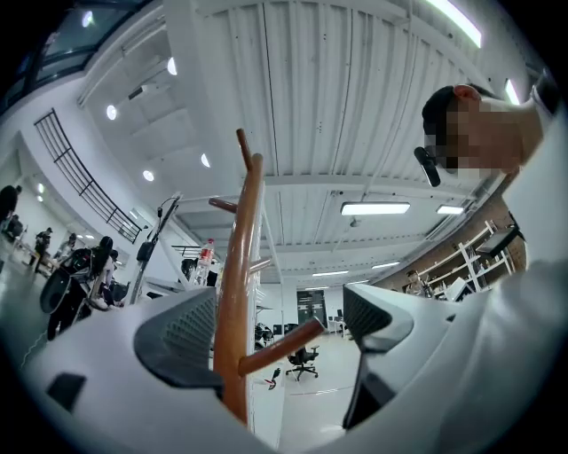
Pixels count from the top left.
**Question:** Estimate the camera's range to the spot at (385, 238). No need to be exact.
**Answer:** Estimated at 3.41 metres.

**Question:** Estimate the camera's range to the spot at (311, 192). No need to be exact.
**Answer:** Estimated at 2.01 metres.

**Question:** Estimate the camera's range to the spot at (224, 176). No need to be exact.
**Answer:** Estimated at 1.69 metres.

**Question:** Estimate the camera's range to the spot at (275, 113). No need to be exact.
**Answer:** Estimated at 1.11 metres.

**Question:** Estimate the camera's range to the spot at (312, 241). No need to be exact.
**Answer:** Estimated at 3.32 metres.

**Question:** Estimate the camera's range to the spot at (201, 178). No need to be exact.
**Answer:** Estimated at 1.70 metres.

